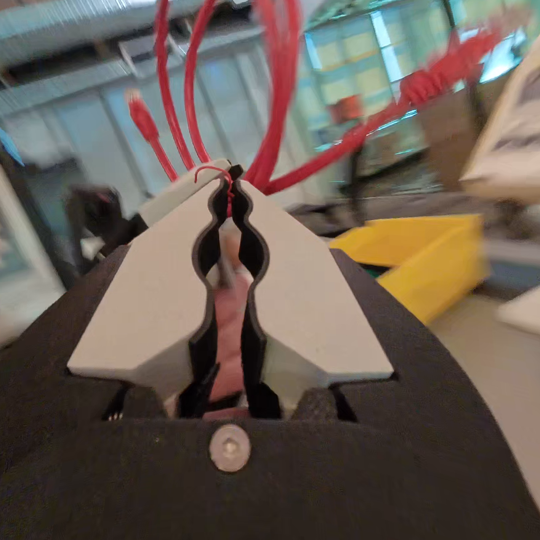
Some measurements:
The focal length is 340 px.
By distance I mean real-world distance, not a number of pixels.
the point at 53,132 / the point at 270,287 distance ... 547.1 cm
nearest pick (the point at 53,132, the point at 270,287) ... the point at 270,287
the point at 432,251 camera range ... 52.4 cm
